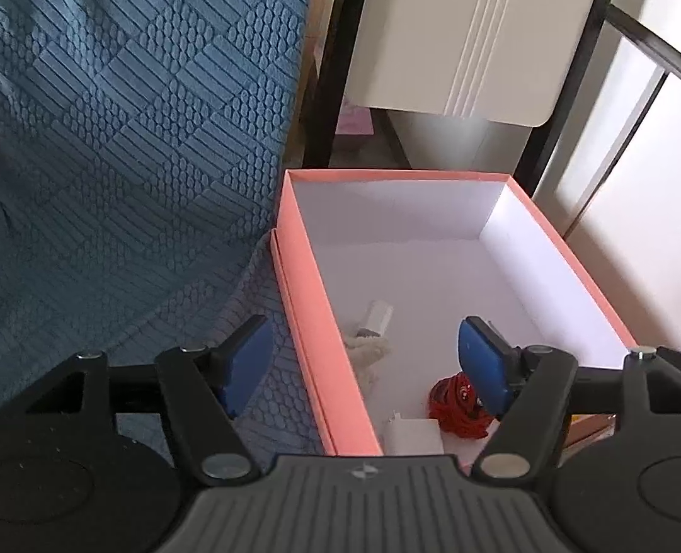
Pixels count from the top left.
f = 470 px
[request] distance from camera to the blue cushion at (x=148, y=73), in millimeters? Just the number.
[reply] 387
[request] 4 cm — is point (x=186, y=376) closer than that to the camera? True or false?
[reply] false
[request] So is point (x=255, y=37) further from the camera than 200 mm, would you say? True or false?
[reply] true
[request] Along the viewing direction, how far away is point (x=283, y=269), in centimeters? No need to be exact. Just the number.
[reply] 50
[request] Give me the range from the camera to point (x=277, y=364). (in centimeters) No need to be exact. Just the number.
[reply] 46
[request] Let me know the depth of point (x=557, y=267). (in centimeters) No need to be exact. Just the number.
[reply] 47
